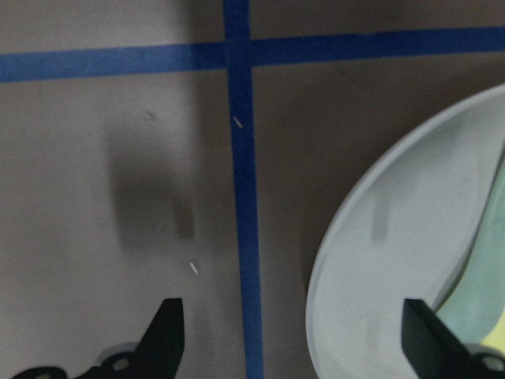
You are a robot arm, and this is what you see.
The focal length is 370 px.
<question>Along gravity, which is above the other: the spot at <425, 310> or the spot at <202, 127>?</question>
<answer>spot at <425, 310></answer>
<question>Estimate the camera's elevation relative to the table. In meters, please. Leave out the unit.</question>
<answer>0.162</answer>
